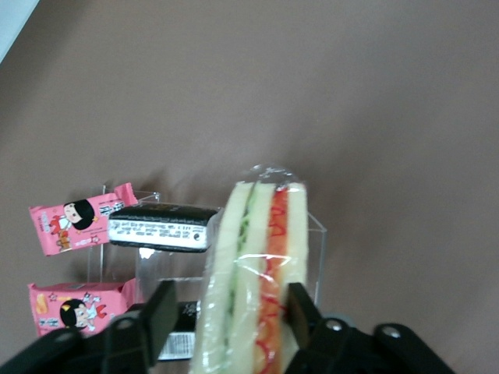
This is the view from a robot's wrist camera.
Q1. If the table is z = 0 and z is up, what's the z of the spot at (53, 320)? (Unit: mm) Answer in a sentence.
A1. It's 67 mm up.

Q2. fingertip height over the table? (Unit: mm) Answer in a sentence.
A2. The tips are 207 mm up.

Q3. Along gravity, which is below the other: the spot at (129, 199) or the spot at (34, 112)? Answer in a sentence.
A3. It's the spot at (34, 112).

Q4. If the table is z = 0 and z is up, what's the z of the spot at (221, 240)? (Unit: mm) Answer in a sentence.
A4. It's 195 mm up.

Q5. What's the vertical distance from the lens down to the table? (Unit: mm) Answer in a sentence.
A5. The camera is at 357 mm.

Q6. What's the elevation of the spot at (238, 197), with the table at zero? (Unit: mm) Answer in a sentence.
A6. It's 173 mm up.

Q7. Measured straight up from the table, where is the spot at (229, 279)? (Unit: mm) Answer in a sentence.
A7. Its height is 210 mm.

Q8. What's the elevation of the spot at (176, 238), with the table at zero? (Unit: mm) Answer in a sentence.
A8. It's 142 mm up.

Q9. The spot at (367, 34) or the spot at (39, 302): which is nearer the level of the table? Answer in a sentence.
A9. The spot at (367, 34) is lower.

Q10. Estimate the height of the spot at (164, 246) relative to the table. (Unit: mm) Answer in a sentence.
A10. Its height is 142 mm.

